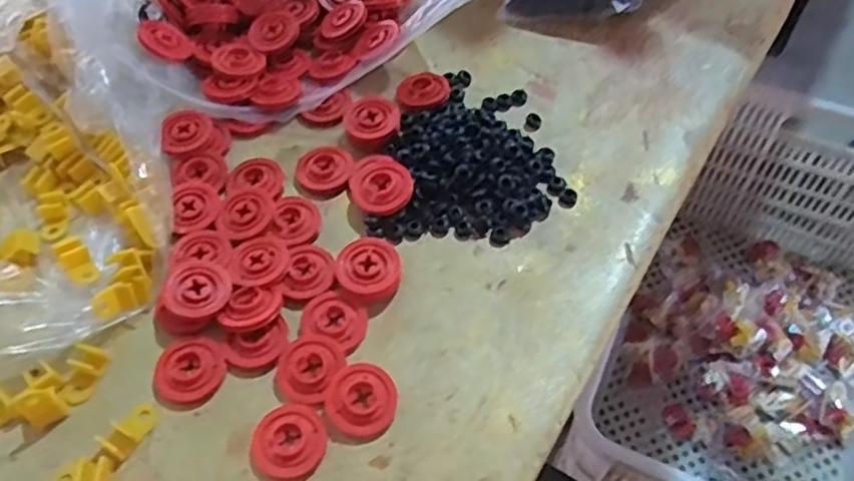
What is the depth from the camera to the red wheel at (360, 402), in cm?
32.0
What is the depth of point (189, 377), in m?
0.33
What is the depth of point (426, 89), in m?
0.43
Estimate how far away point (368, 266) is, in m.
0.35
